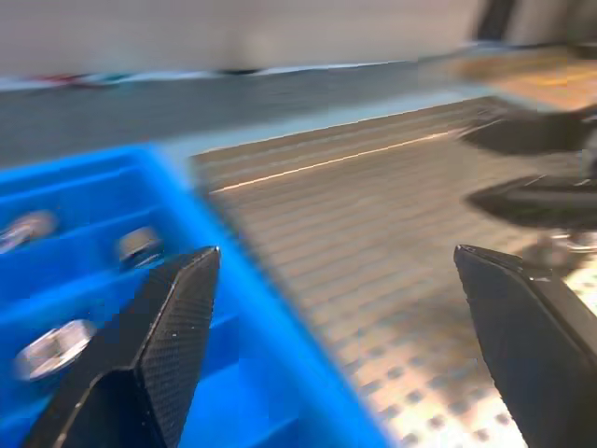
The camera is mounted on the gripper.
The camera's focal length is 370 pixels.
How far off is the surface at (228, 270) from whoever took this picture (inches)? 6.6 in.
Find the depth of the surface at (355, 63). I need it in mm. Maybe 751 mm.
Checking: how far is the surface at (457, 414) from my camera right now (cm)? Close to 17.2 cm.
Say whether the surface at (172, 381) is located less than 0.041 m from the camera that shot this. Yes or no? No
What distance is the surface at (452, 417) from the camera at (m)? Close to 0.171 m.
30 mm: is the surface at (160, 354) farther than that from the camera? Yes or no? Yes
